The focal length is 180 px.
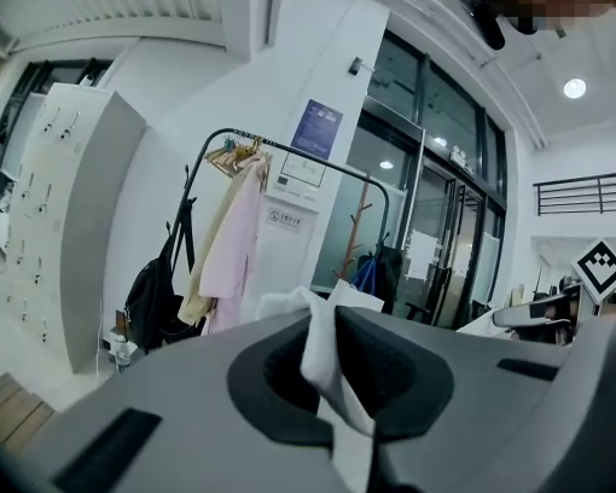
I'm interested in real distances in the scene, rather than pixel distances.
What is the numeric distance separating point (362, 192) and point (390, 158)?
1.008 m

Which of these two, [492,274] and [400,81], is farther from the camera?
[492,274]

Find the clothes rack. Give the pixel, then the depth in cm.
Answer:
(302, 154), 84.9 cm

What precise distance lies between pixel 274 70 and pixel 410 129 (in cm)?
157.8

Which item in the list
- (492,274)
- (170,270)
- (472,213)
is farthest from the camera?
(492,274)

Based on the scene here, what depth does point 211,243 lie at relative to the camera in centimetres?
60.2

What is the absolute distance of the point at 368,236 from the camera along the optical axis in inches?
70.95

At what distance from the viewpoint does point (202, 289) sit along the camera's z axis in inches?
22.68

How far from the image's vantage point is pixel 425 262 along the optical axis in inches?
77.49

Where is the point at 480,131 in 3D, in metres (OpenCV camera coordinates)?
(3.252, -2.109, 2.121)

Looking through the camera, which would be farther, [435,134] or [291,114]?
[435,134]

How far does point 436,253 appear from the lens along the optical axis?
78.51 inches

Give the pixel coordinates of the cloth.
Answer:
(332, 389)

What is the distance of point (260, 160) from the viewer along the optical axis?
70.3cm

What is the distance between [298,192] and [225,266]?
2.617 feet

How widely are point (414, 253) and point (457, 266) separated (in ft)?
2.947

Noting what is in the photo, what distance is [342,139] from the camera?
1.245m

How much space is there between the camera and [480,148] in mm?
2158

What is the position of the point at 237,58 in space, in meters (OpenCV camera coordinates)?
(-0.645, -1.479, 0.996)
